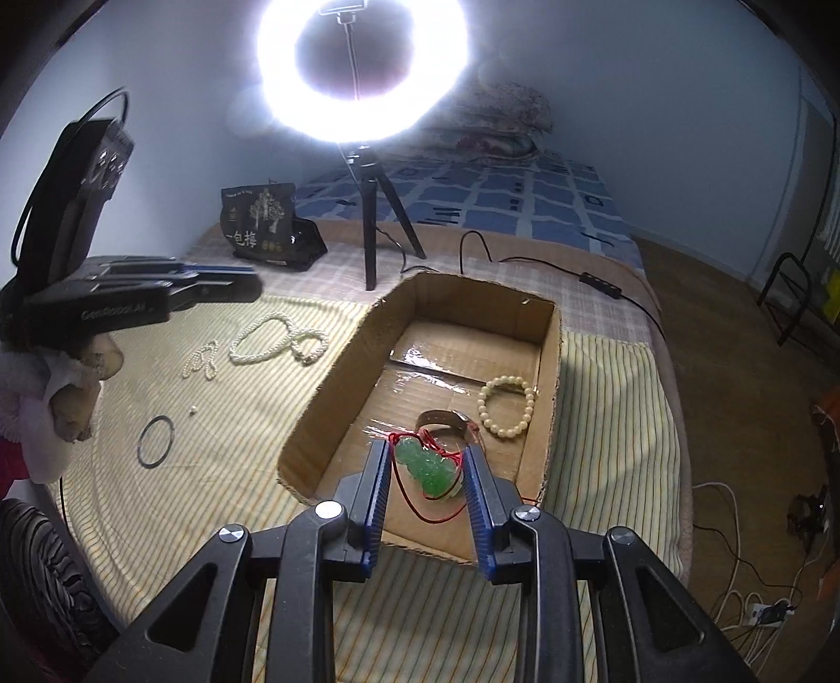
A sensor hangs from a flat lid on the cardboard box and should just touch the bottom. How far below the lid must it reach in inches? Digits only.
2
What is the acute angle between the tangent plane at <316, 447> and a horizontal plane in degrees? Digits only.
80
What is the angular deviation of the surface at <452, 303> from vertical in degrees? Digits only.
9
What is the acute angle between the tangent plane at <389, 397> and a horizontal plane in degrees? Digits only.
1
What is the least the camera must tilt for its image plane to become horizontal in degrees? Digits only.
46
